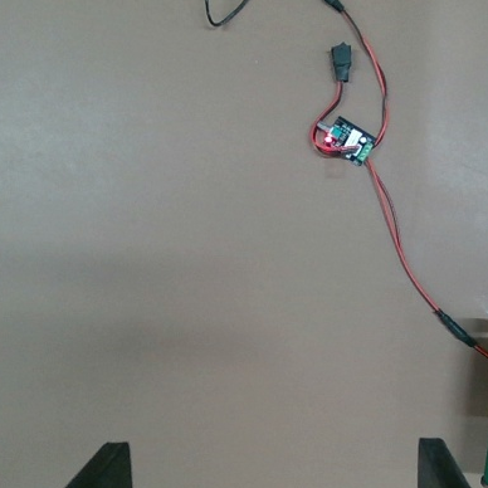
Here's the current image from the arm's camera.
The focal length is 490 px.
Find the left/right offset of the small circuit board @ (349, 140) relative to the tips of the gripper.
0.054 meters to the right
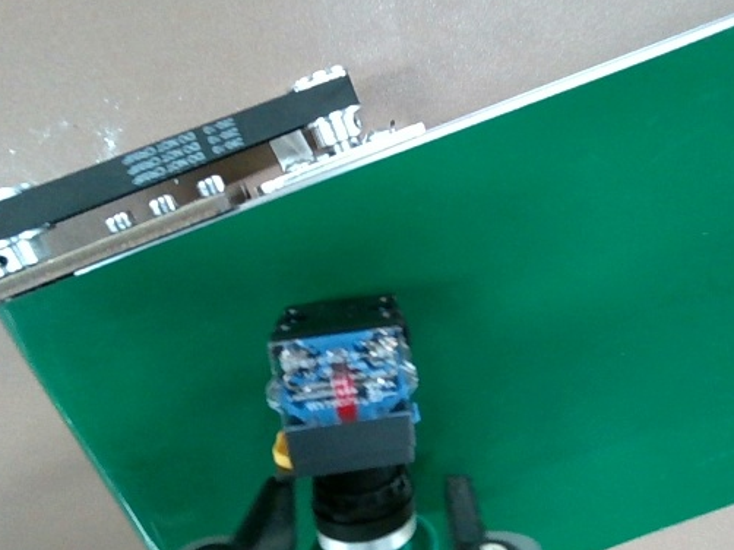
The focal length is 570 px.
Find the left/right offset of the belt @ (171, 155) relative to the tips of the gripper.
0.058 meters to the left
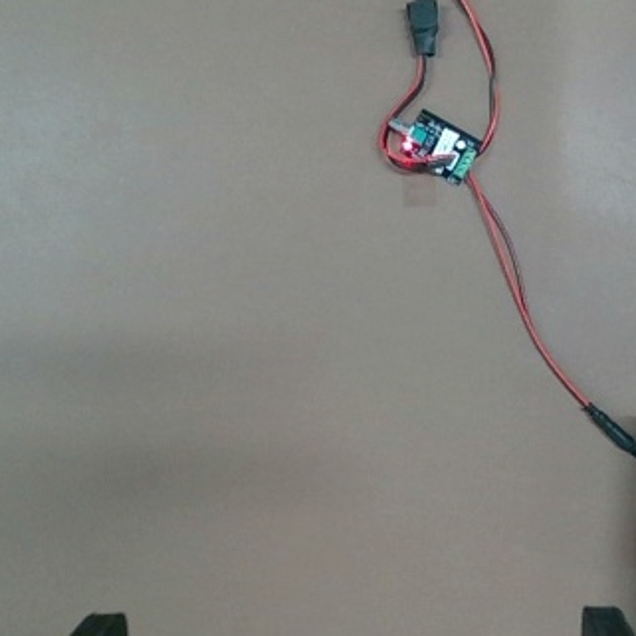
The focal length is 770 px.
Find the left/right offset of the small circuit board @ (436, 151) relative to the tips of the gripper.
0.030 meters to the right
